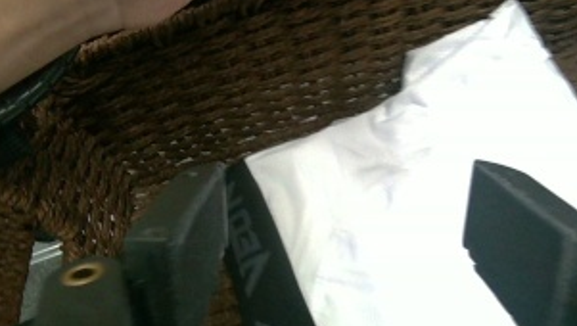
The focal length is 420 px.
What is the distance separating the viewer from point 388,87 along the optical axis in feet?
0.962

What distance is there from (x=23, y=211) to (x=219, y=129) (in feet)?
0.429

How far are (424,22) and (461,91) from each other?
0.050 m

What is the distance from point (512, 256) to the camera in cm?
8.5

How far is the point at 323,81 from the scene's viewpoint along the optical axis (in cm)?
27.9

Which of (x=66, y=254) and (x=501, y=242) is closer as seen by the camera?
(x=501, y=242)

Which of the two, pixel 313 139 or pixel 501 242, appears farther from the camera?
pixel 313 139

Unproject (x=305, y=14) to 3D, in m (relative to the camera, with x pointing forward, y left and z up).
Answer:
(0.242, -0.010, 0.086)

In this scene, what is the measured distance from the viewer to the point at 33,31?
157 mm

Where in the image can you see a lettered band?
(273, 311)

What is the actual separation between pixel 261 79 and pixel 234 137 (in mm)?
50

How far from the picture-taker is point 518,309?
83 mm

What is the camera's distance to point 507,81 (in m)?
0.257

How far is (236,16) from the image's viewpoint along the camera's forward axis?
23.3 centimetres

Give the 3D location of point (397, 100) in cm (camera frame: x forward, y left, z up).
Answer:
(27.2, -7.2, 4.1)

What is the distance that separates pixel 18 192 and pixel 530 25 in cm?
30.3

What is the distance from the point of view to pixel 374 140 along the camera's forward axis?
10.36 inches

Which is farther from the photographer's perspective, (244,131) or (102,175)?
(244,131)
